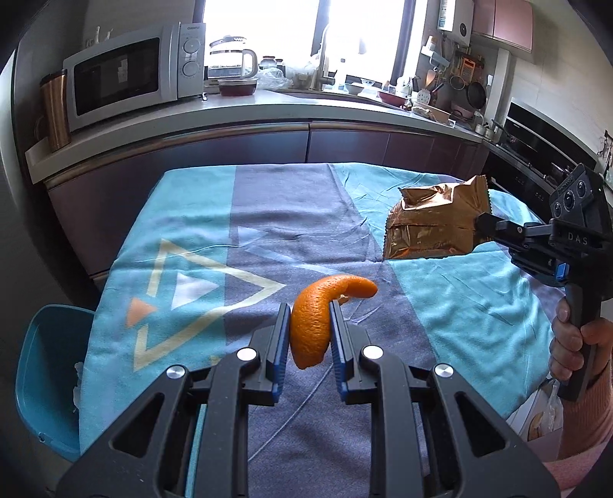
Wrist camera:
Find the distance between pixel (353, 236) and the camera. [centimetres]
27.4 cm
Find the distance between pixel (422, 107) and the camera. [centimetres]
89.7 cm
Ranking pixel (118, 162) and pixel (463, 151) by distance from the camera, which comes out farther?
pixel (463, 151)
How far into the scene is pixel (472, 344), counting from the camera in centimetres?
17.7 cm
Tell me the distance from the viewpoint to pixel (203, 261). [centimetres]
21.4 cm
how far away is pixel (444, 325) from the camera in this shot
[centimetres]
19.2 cm
